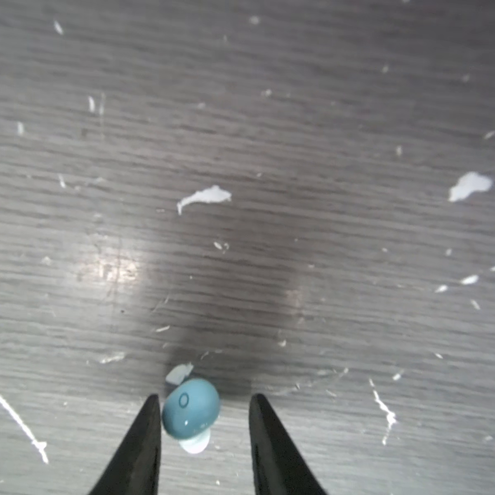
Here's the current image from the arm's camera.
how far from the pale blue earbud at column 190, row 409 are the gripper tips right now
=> The pale blue earbud at column 190, row 409 is 0.4 in away.
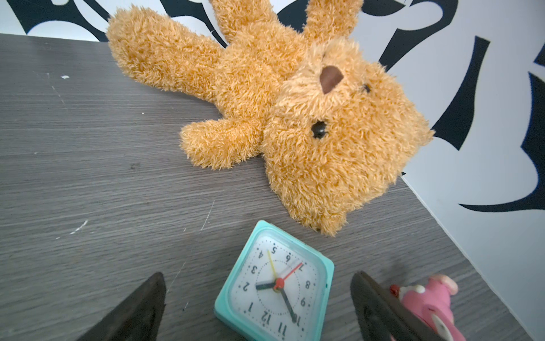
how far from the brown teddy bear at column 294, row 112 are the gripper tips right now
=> The brown teddy bear at column 294, row 112 is 4.1 in away.
